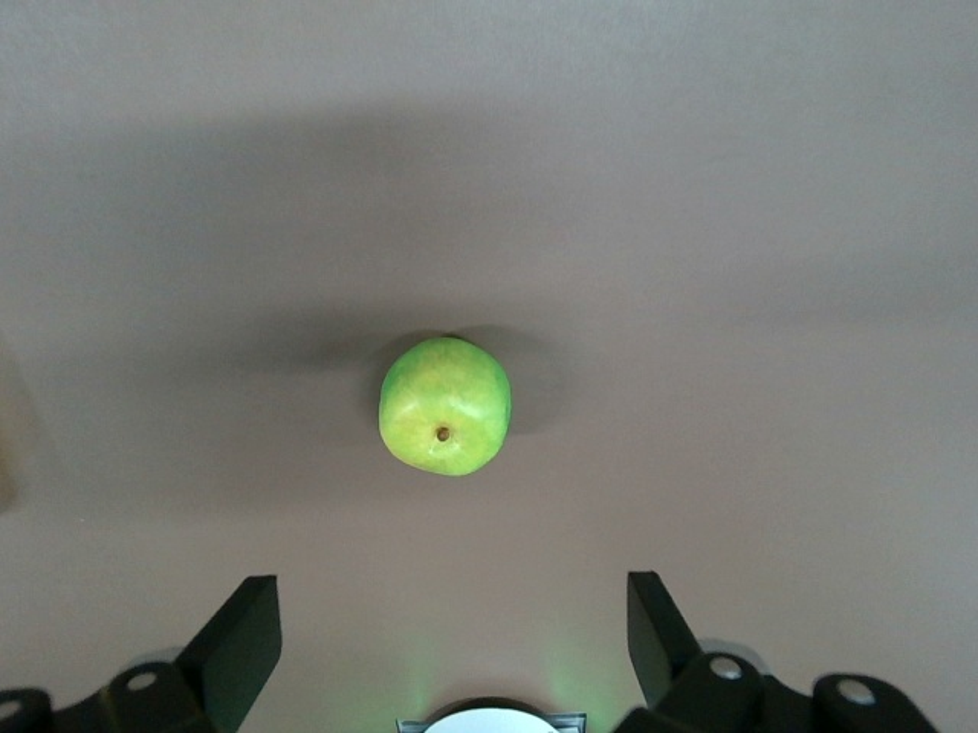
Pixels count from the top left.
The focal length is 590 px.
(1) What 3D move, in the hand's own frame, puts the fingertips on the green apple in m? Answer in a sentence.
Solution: Shift 0.012 meters left, 0.029 meters up and 0.165 meters forward.
